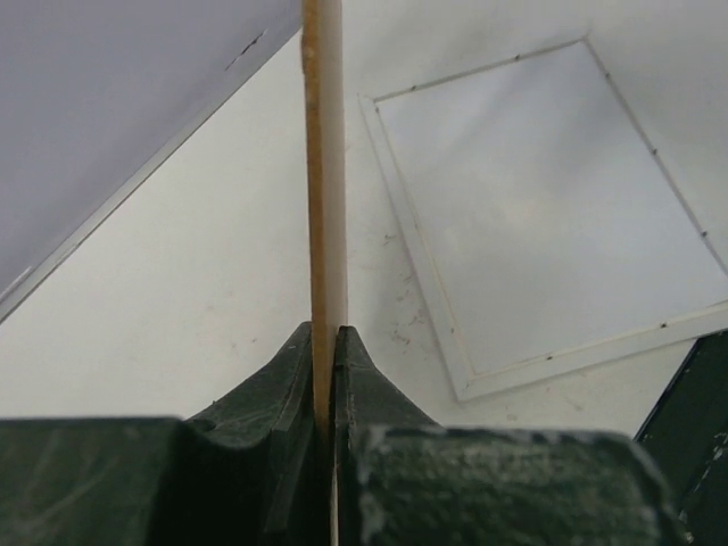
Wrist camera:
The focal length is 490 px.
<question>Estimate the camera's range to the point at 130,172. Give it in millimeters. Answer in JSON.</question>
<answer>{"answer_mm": 729}</answer>
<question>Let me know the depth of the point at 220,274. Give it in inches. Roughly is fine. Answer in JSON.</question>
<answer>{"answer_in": 25}</answer>
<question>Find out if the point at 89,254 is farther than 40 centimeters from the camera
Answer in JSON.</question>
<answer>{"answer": true}</answer>
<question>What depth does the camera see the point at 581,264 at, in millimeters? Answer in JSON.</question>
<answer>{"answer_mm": 587}</answer>
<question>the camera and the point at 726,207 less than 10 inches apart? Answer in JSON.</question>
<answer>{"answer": false}</answer>
